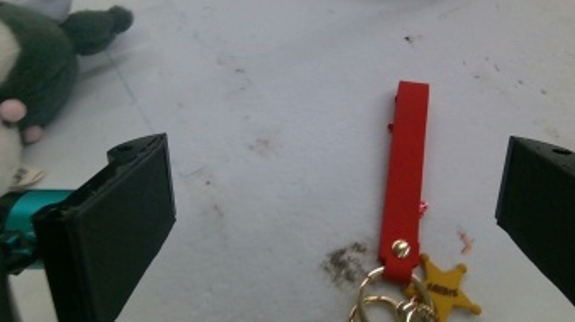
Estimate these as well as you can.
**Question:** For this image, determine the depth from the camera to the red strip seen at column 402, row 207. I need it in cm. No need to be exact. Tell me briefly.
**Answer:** Its depth is about 17 cm.

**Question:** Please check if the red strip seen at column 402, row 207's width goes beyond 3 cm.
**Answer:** No.

